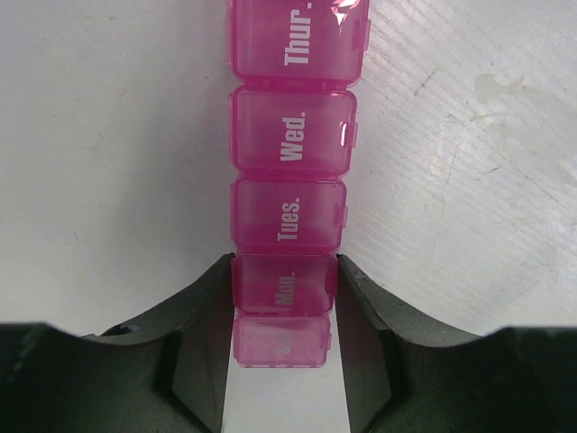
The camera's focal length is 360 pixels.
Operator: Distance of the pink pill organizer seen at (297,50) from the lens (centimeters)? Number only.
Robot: 9.9
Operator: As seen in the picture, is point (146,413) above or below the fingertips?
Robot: below
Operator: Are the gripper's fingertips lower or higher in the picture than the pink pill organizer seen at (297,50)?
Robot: lower
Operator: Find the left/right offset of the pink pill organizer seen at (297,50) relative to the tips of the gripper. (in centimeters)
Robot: 0.4 to the right
